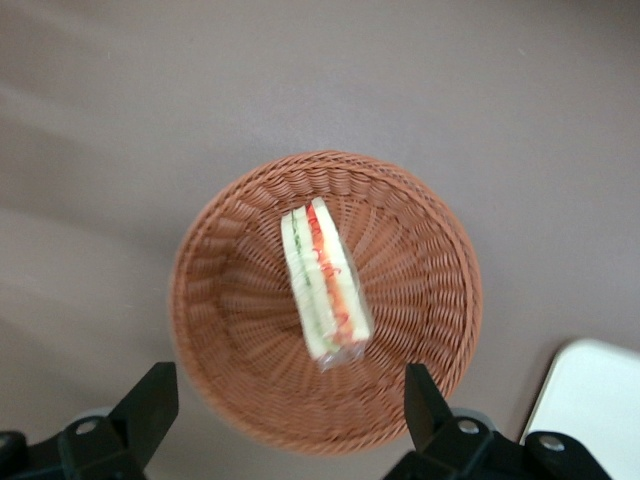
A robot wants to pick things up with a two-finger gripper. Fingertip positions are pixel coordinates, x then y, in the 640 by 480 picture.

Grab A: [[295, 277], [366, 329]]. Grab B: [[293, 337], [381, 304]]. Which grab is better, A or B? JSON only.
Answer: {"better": "B", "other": "slips"}

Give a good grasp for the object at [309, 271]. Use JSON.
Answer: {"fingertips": [[288, 317], [373, 289]]}

